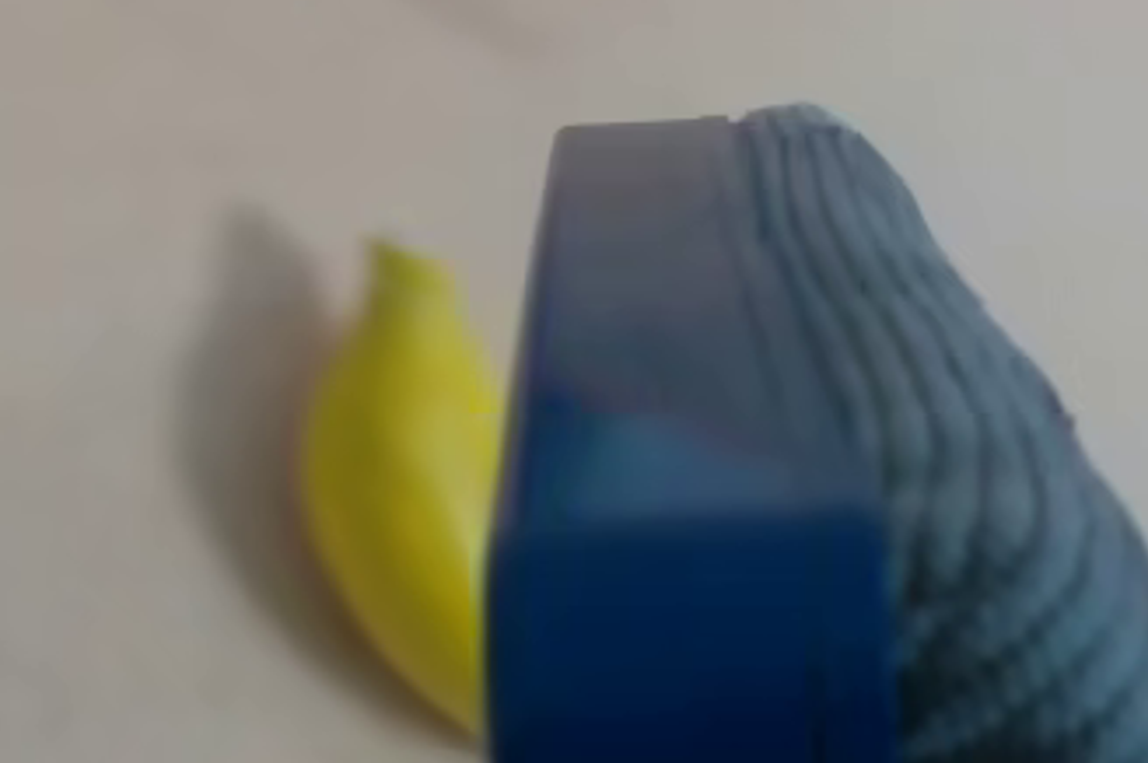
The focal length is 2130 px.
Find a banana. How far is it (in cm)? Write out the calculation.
Pixel: (400, 505)
Opposite edges: (386, 664), (414, 249)
Size in pixels = sqrt((414 - 386)**2 + (664 - 249)**2) = 416 px
Actual size ~ 5.9 cm
Depth = focal length * actual size / size in pixels = 2130 * 5.9 / 416 = 30.2 cm
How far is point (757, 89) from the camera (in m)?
0.35
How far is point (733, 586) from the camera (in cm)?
7.3
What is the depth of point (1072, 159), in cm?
39.7
